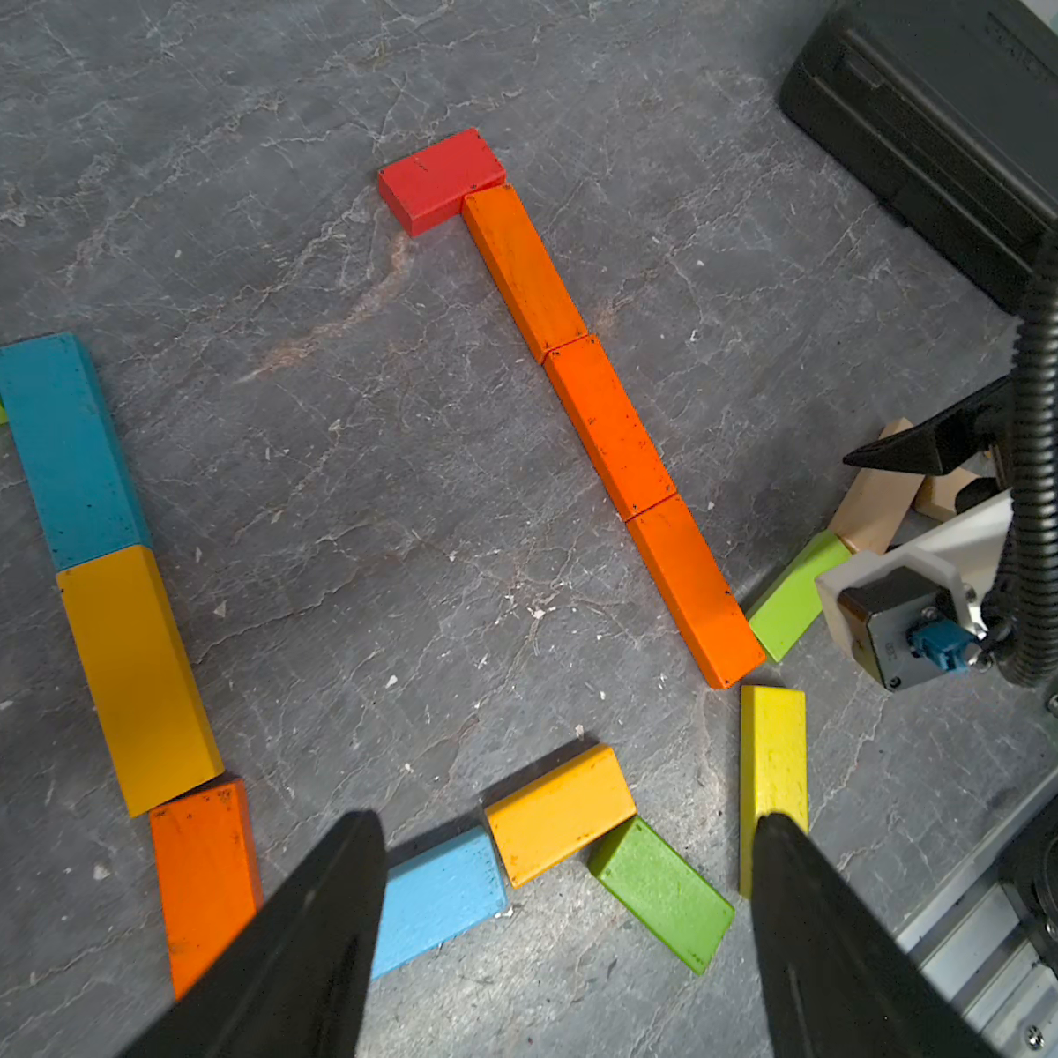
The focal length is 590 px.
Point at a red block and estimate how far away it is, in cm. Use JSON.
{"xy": [435, 178], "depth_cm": 30.4}
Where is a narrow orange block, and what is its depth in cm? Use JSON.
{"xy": [199, 828], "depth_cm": 21.6}
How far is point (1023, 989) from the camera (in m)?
0.302
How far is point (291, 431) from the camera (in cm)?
27.0
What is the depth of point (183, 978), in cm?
20.6
